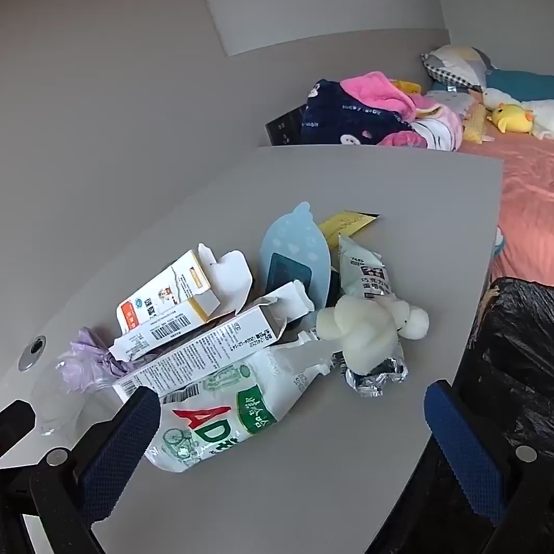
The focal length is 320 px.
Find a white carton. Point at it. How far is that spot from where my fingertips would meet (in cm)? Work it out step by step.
Where the fingertips would meet: pixel (294, 386), depth ≈ 12.9 cm
White carton: pixel (261, 323), depth ≈ 21.0 cm
Ahead = object depth − fingertip depth = 21.0 − 12.9 = 8.1 cm
Right of the fingertips ≈ -2.1 cm
Down from the fingertips ≈ -1.9 cm
Total distance = √(ahead² + right² + down²) = √(8.1² + (-2.1)² + (-1.9)²) = 8.6 cm
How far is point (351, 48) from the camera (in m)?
0.818
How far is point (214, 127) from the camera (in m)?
0.552
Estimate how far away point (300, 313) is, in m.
0.218
